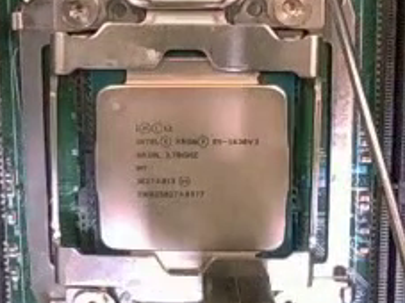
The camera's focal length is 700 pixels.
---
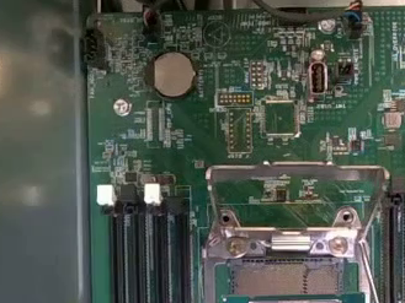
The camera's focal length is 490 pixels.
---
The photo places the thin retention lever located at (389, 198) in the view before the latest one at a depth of 164 millimetres.
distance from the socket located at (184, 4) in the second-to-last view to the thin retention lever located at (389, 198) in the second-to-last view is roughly 66 millimetres
